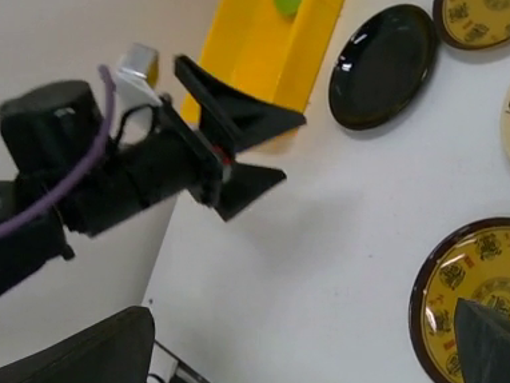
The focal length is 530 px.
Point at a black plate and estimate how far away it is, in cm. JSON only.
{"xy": [386, 62], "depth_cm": 59.4}
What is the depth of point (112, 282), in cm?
87.1
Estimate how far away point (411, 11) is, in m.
0.57
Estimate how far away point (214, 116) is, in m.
0.43
